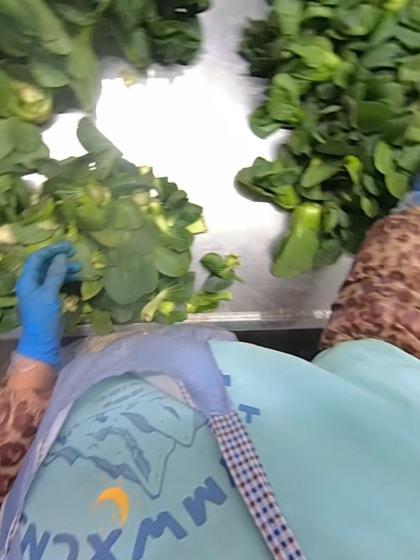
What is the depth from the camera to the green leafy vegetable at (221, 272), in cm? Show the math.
Edges: (200, 262), (239, 262)
Actual size parallel to the image plane ~ 7.0 cm
Size in the image = 239 - 200 = 39 px
Focal length ~ 280 px
Distance = focal length * actual size / size in the image = 280 * 7.0 / 39 = 50.3 cm
